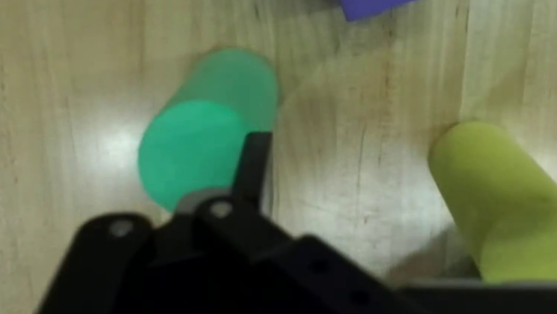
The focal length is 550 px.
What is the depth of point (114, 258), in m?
0.096
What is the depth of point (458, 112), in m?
0.240
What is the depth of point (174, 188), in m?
0.164
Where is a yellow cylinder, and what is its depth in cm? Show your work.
Location: (529, 239)
Edges: (465, 245), (553, 182)
Span in pixels = √((553 − 465)² + (245 − 182)²) = 108 px
Actual span ≈ 3.6 cm
Depth = focal length × actual span ÷ span in pixels = 550 × 3.6 ÷ 108 = 18.3 cm
